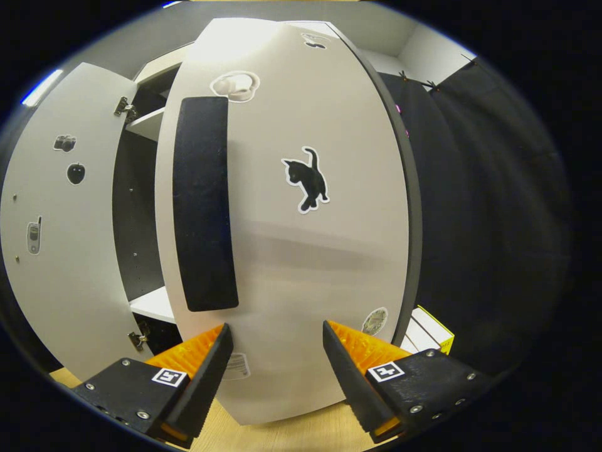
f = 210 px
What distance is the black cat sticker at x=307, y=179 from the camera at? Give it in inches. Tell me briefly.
I'd estimate 6.1in.

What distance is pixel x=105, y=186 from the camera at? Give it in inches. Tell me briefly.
Estimated at 8.4in.

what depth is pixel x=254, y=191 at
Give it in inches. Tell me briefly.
5.6in from the camera.

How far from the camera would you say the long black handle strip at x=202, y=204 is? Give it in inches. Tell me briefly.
Roughly 4.3in.

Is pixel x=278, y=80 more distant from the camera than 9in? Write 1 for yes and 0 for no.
0

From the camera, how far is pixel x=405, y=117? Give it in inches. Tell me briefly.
Somewhere near 22.5in.

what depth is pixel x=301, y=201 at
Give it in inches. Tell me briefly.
Looks like 6.1in.

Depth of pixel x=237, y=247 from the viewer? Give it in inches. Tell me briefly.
Maybe 5.4in.

